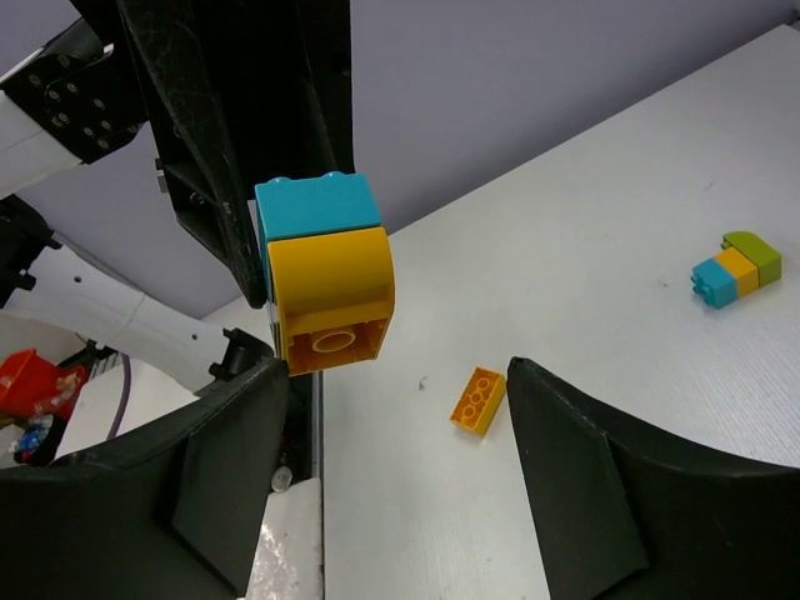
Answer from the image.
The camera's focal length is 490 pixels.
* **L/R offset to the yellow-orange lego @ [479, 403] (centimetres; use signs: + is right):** 8.1
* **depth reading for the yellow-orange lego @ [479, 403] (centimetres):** 48.7
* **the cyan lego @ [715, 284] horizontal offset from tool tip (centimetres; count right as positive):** 27.6
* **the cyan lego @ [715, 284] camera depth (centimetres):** 42.2
